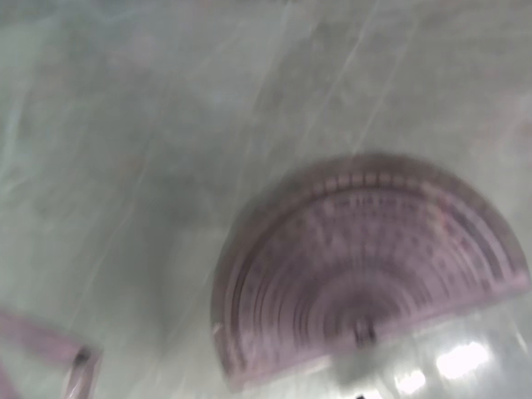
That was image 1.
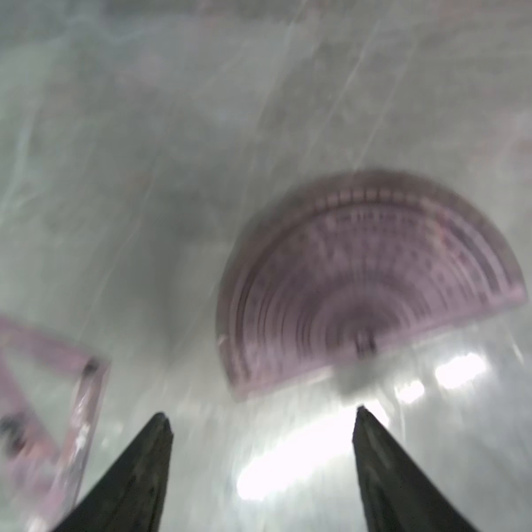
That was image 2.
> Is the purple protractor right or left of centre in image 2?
Right
